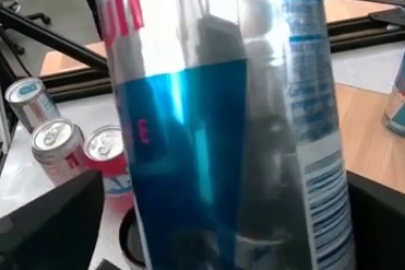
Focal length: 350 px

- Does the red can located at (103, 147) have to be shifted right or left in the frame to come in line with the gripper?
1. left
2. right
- 2. right
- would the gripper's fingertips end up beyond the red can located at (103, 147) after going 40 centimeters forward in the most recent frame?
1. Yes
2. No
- 1. Yes
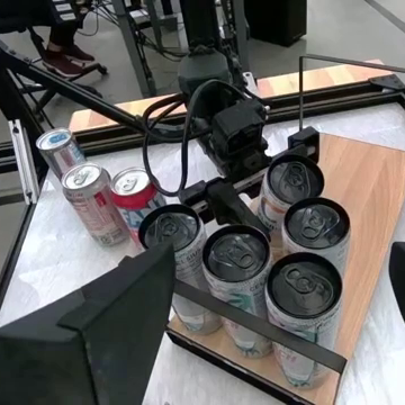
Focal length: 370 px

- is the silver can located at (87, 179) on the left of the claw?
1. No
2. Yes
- 2. Yes
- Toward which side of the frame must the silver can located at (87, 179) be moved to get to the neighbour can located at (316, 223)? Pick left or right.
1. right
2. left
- 1. right
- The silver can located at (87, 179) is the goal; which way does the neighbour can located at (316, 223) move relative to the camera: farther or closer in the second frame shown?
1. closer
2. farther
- 2. farther
